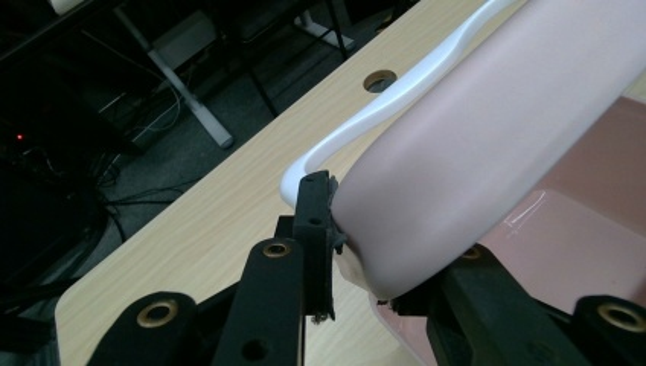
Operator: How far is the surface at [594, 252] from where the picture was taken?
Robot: 28.3 centimetres
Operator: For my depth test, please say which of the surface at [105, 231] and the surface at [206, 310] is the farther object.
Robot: the surface at [105, 231]
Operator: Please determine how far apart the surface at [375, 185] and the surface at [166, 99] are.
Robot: 203.5 centimetres
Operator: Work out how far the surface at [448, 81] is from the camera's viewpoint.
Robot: 7.1 centimetres
